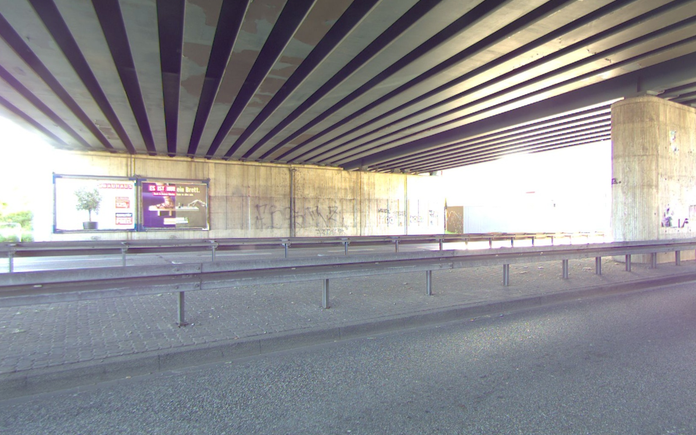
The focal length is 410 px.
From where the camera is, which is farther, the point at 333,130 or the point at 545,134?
the point at 545,134

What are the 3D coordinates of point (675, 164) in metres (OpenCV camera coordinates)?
(10.27, -1.59, 13.18)

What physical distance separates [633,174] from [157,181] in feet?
72.2

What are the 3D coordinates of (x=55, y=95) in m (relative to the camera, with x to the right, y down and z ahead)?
(-9.29, -3.73, 12.94)

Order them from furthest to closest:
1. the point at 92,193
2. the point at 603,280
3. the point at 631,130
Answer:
the point at 92,193 → the point at 631,130 → the point at 603,280

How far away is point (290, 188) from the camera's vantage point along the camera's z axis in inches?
1080

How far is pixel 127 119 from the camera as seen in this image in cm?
1619

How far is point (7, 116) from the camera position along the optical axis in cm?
1559

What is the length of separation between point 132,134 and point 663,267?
20.6 meters

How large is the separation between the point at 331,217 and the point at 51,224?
16262mm

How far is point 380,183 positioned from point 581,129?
586 inches

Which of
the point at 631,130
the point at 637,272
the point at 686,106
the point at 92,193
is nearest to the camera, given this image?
the point at 637,272

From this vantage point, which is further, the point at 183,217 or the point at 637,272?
the point at 183,217

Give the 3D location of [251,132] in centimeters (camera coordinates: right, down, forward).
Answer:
(-445, -378, 1902)

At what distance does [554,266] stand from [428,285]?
509 cm

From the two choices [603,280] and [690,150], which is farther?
[690,150]

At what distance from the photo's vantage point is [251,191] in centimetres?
2607

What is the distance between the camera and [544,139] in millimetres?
22031

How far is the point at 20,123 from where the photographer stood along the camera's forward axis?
16.6 metres

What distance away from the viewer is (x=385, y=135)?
785 inches

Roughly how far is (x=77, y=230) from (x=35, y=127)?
5773 mm

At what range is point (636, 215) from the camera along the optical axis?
1233 cm

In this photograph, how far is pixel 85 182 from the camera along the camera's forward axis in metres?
21.4
